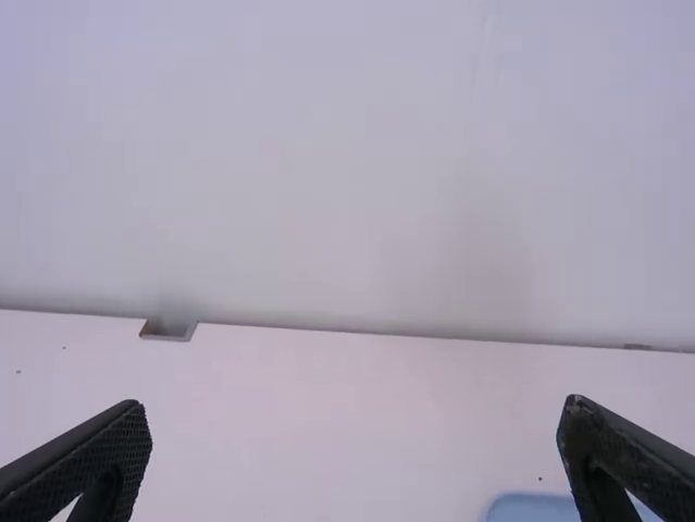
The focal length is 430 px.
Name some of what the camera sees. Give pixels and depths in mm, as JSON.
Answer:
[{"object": "white wall", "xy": [348, 163], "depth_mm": 413}]

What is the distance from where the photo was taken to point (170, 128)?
0.408 metres

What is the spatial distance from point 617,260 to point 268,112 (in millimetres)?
392

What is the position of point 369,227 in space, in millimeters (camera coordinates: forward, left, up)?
(455, -23, 35)

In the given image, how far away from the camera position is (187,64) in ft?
1.220

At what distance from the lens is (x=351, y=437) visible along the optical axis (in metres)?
0.417

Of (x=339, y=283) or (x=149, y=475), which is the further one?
(x=339, y=283)

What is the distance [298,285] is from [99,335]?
0.823 feet

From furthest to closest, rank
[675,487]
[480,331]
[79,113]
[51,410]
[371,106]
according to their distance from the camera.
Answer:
1. [480,331]
2. [51,410]
3. [79,113]
4. [371,106]
5. [675,487]

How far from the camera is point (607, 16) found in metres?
0.326

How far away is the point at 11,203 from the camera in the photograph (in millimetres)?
476

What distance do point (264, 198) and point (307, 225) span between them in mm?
53

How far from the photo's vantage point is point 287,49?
359mm

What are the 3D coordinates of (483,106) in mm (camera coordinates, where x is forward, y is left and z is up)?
(371, -119, 135)

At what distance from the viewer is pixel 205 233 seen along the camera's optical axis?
1.566ft

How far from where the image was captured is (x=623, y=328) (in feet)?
1.678

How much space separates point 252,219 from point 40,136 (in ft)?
0.728

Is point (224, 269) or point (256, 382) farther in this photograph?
point (224, 269)
